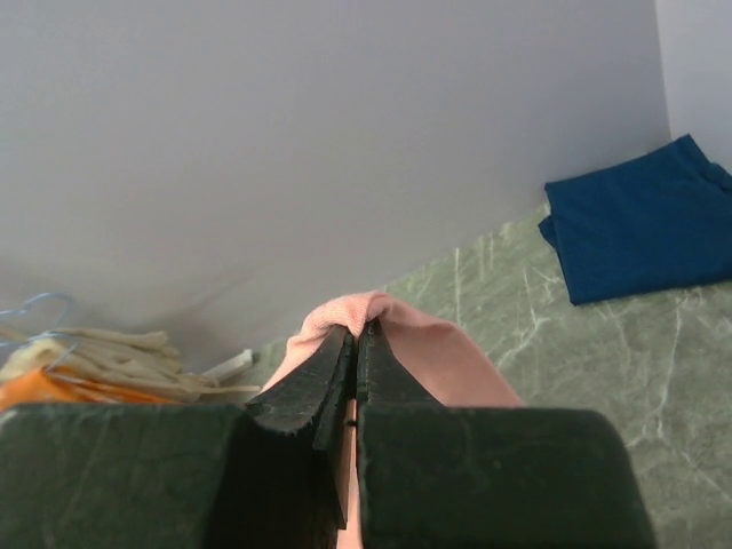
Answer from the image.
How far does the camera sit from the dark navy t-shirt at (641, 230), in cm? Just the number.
60
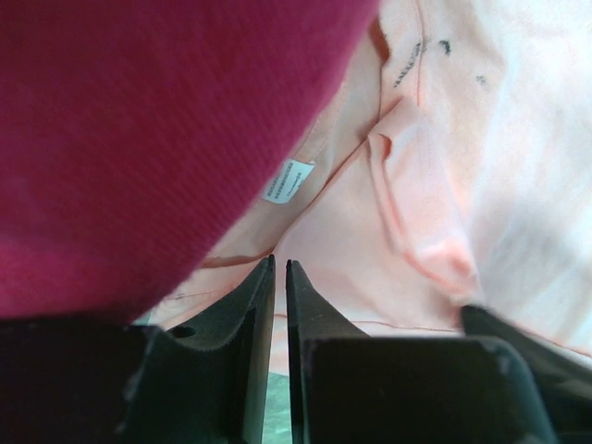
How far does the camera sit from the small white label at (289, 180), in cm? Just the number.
19
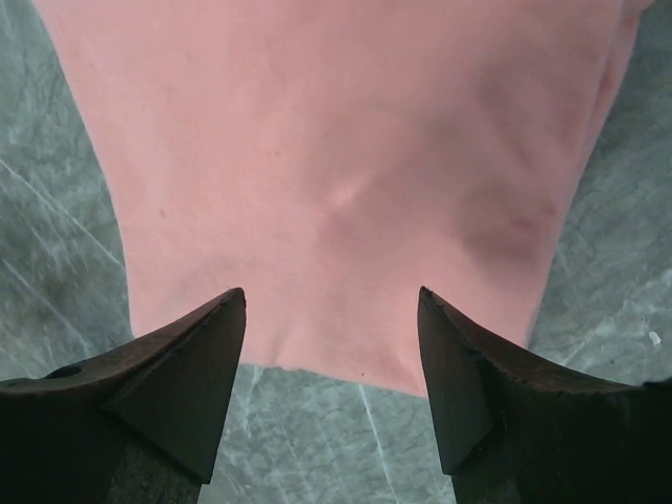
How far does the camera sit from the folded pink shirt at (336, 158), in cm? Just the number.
17
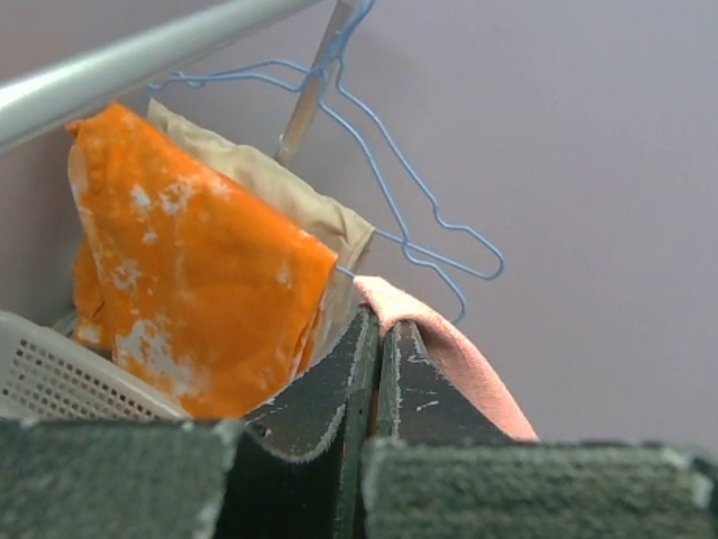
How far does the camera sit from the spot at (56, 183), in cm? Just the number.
65
